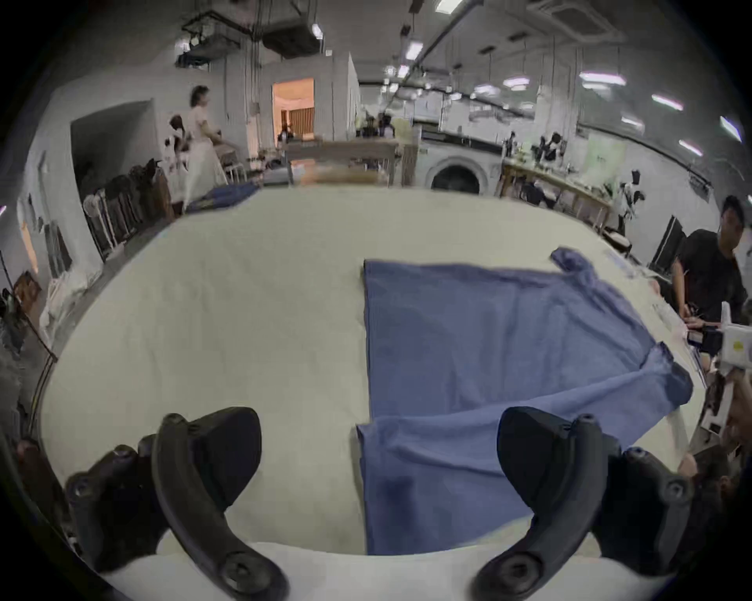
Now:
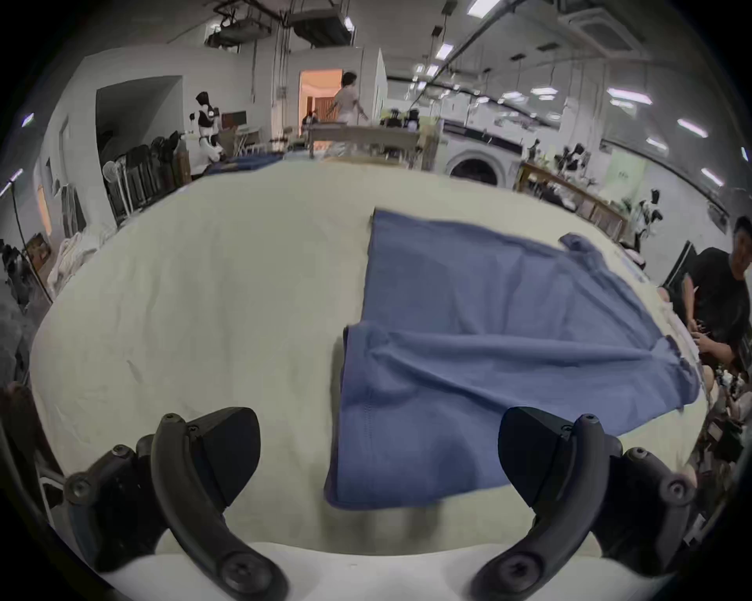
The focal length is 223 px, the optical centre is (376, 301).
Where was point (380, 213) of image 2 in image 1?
[371, 267]
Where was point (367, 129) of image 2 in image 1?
[344, 143]
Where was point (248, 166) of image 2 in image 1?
[226, 201]
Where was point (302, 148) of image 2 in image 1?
[279, 166]
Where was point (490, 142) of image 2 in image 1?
[469, 146]
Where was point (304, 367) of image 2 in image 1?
[326, 460]
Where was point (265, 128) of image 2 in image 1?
[241, 146]
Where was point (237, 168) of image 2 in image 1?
[216, 204]
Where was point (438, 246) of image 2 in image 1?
[433, 300]
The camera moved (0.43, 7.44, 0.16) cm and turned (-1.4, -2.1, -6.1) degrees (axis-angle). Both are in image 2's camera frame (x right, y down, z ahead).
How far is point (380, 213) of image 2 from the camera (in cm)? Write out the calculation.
Same point in image 1: (371, 267)
Lens distortion: small
Without the rotation = (371, 267) rotated by (1.4, 2.1, 6.1) degrees = (383, 262)
Parallax in y = 262 - 213 = 49 px
Pixels from centre = 262 - 301 = -39 px
Depth = (focal length * move down - pixels from centre * move ahead) / parallax = (223 * 7.44 - (-39) * 0.16) / 49 = (1659.12 - (-6.24)) / 49 = 1665.36 / 49 = 34.0 cm
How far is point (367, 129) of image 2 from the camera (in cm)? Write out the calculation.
Same point in image 1: (344, 143)
Lens distortion: too large to triangulate
Estimated depth: about 111.4 cm
